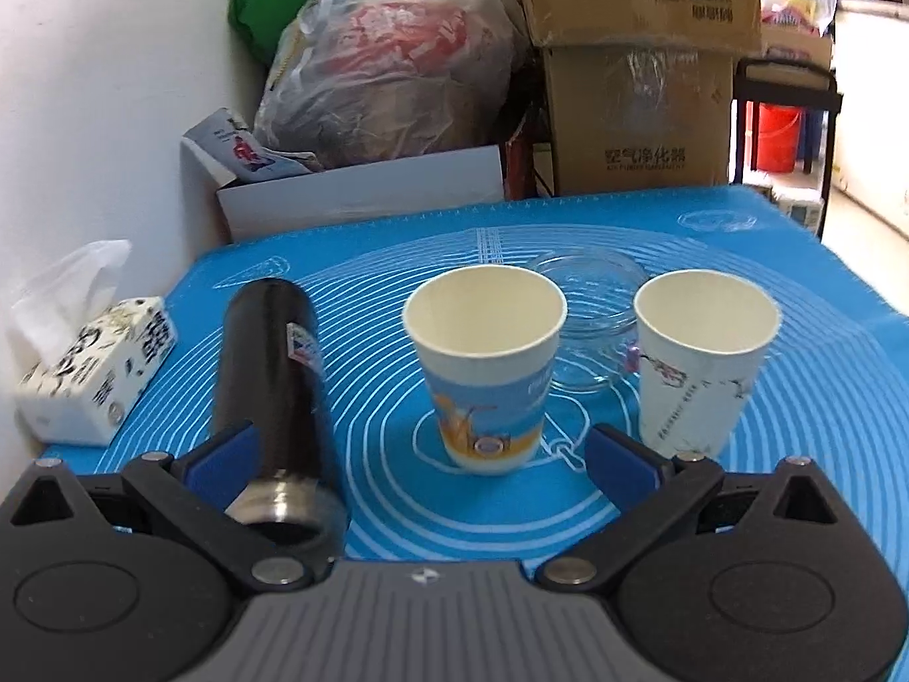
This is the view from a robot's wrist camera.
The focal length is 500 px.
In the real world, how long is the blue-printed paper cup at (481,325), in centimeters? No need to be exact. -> 10 centimeters.
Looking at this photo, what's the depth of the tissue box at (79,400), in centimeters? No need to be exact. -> 27 centimeters.
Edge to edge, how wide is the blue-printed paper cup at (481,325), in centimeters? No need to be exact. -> 6 centimeters.
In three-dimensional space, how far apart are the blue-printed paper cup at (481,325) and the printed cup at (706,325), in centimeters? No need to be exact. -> 11 centimeters.
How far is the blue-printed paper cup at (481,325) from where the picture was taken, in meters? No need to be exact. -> 0.24 meters.
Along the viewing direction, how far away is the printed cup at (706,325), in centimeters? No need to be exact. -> 22 centimeters.
